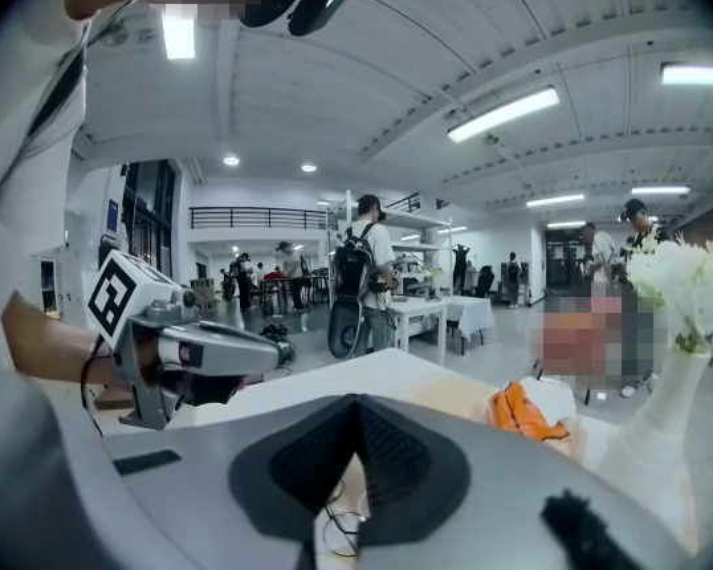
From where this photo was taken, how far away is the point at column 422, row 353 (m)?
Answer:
approximately 2.50 m
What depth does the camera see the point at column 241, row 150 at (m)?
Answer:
approximately 2.18 m
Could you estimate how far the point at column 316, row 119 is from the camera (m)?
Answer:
approximately 2.05 m
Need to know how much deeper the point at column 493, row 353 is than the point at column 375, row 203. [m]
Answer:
approximately 0.66 m
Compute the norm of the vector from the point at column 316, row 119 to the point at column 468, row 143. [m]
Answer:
approximately 2.22 m
